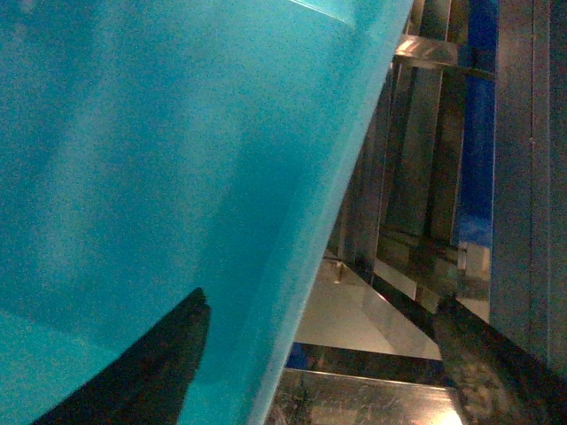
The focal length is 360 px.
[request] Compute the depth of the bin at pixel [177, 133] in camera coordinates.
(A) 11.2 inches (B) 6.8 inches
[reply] (B)
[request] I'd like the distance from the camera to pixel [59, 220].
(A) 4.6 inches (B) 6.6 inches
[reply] (B)
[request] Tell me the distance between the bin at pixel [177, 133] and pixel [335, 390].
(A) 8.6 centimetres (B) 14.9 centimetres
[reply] (B)
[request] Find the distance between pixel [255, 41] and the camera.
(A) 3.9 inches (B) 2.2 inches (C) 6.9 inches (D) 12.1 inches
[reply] (C)
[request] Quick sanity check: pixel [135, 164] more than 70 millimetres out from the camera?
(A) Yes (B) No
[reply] (A)
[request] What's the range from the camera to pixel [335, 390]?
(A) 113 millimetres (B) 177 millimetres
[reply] (B)
